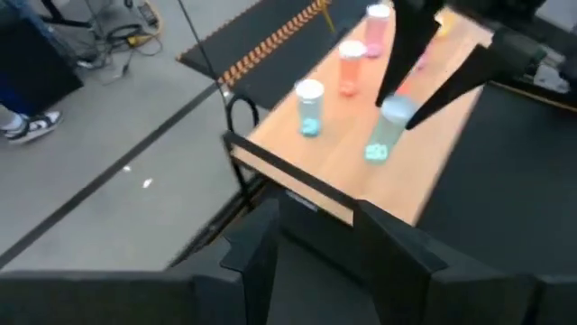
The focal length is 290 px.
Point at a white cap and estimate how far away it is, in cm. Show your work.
Pixel: (309, 89)
Edges: (296, 89), (324, 89)
Size in the image = 324 - 296 = 28 px
Real size ≈ 2.7 cm
Distance from the camera = focal length * real size / size in the image = 290 * 2.7 / 28 = 28.0 cm
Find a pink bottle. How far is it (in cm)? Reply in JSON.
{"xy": [380, 17], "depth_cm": 35.5}
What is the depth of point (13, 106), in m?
1.767
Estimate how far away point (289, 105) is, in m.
0.359
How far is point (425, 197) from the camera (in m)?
0.279
